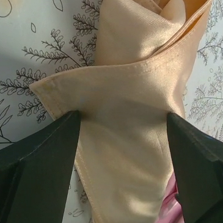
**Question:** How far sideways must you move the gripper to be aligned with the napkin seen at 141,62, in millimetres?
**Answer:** Laterally, the napkin seen at 141,62 lies away from the gripper tips by 10 mm to the right.

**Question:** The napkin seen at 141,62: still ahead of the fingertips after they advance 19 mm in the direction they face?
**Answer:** no

